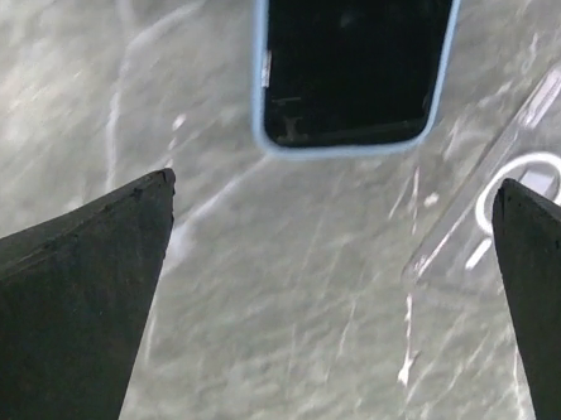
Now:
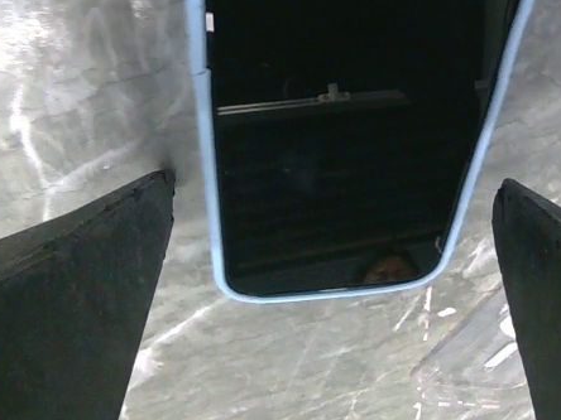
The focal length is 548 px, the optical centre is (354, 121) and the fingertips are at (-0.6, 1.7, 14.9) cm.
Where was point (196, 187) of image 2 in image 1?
[243, 47]
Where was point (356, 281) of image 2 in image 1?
[362, 139]
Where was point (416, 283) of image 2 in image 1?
[407, 144]
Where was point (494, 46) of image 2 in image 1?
out of view
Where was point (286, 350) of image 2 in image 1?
[299, 234]
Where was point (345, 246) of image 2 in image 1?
[357, 103]
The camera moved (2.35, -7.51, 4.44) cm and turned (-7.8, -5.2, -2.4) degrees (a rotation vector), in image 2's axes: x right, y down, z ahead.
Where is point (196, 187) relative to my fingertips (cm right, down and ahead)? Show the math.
Same point in image 1: (243, 47)
Lens distortion: small
With the camera's turn undone = (243, 47) rotated by (7.8, 5.2, 2.4) degrees = (296, -33)
Shift in y = -33 - 187 = -220 px
Pixels from centre = -33 - 121 = -154 px
Depth = (focal length * move down - pixels from centre * move ahead) / shift = (548 * (-7.51) - (-154) * 4.44) / (-220) = (-4115.48 - (-683.76)) / (-220) = -3431.72 / (-220) = 15.6 cm
Right of the camera = (x - centre x) * depth / focal length = (196 - 354) * 15.6 / 548 = -4.5 cm
Down from the camera = (y - centre y) * depth / focal length = (187 - 121) * 15.6 / 548 = 1.9 cm
From the fingertips = (right, down, depth) - fingertips = (-4.5, 1.9, 15.6) - (-0.6, 1.7, 14.9) = (-3.9, 0.2, 0.7) cm
Would closing now pinch that exact spot? maybe
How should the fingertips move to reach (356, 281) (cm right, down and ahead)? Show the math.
Same point in image 1: (362, 139)
Lens distortion: small
With the camera's turn undone = (362, 139) rotated by (7.8, 5.2, 2.4) degrees = (413, 65)
Shift in y = 65 - 281 = -216 px
Pixels from centre = 65 - 121 = -56 px
Depth = (focal length * move down - pixels from centre * move ahead) / shift = (548 * (-7.51) - (-56) * 4.44) / (-216) = (-4115.48 - (-248.64)) / (-216) = -3866.84 / (-216) = 17.9 cm
Right of the camera = (x - centre x) * depth / focal length = (356 - 354) * 17.9 / 548 = 0.1 cm
Down from the camera = (y - centre y) * depth / focal length = (281 - 121) * 17.9 / 548 = 5.2 cm
From the fingertips = (right, down, depth) - fingertips = (0.1, 5.2, 17.9) - (-0.6, 1.7, 14.9) = (0.7, 3.5, 3.0) cm
Would closing now pinch that exact spot? no
